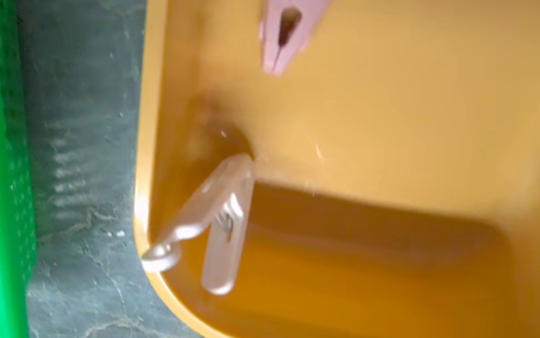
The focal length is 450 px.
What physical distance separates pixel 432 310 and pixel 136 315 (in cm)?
14.2

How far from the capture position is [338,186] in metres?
0.215

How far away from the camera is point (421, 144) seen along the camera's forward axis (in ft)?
0.691

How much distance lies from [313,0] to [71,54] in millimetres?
97

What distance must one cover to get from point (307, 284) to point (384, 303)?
31mm

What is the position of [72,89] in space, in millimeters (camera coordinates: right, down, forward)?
(-87, -33, 191)

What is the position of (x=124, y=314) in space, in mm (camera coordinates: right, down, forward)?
(-81, 75, 237)

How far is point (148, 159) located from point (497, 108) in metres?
0.139

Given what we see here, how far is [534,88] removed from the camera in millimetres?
206

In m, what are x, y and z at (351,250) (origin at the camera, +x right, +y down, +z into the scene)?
(0.034, 0.035, 0.217)

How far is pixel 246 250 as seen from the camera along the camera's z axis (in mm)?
199

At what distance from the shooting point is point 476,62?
7.89 inches

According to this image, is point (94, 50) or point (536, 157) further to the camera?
point (536, 157)

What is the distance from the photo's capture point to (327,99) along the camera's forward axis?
0.200 m

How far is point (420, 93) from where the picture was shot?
0.203 metres

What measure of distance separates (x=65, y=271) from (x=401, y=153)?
17.0 cm

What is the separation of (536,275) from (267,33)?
0.133 meters

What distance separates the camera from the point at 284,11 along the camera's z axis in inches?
7.08

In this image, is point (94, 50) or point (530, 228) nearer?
point (94, 50)

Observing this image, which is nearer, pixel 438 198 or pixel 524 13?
pixel 524 13

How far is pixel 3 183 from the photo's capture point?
106mm
